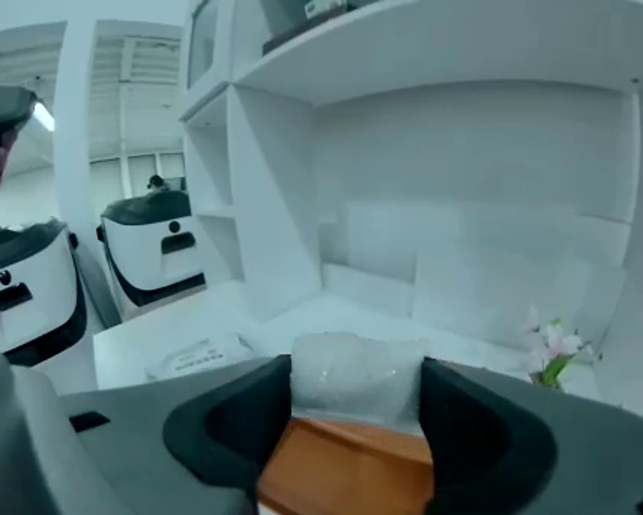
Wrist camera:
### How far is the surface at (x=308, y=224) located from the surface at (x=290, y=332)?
roughly 27.0 cm

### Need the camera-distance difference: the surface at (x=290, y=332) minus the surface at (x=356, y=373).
roughly 40.9 cm

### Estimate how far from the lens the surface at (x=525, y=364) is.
roughly 29.9 cm

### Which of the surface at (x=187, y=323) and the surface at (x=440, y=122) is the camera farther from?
the surface at (x=187, y=323)

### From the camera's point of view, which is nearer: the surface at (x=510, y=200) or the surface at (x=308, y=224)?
the surface at (x=510, y=200)

